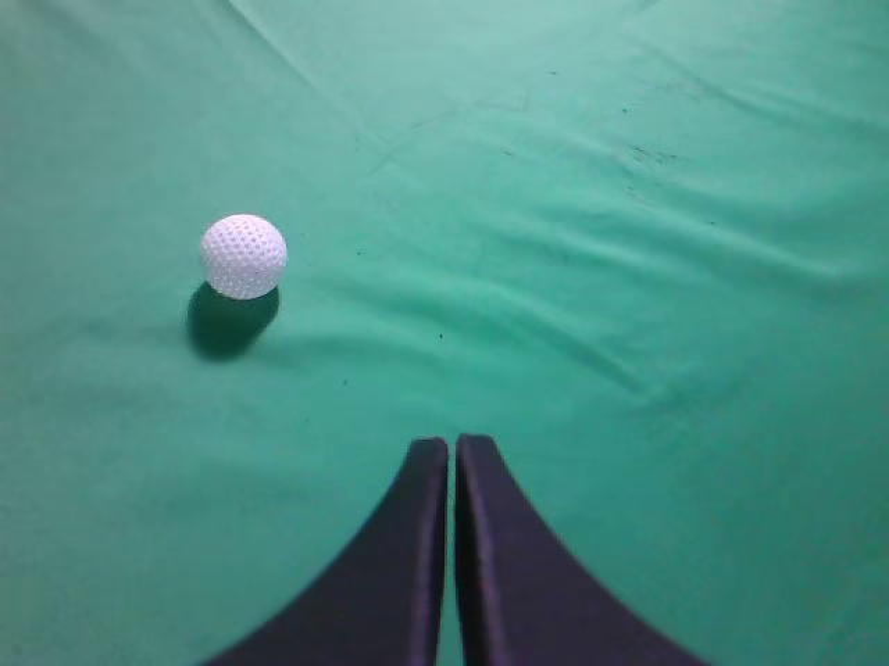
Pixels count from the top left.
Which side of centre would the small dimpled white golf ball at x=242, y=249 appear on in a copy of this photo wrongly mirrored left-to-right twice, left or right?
Left.

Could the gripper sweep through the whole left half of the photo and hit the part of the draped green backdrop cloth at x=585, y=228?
No.

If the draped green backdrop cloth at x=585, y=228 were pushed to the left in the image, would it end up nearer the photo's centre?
Yes.

